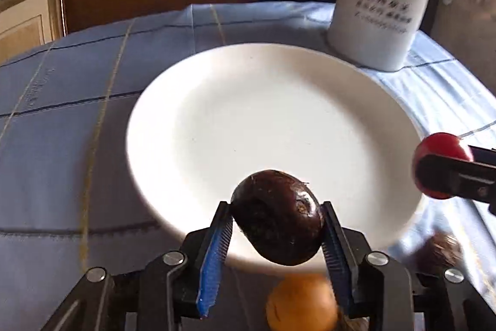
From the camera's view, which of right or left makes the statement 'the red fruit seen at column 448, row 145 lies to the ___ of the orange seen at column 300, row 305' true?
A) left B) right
B
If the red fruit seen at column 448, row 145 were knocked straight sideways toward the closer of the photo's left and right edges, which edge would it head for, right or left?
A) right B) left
A
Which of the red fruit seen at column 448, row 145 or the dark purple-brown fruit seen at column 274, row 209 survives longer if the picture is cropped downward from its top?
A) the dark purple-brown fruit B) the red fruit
A
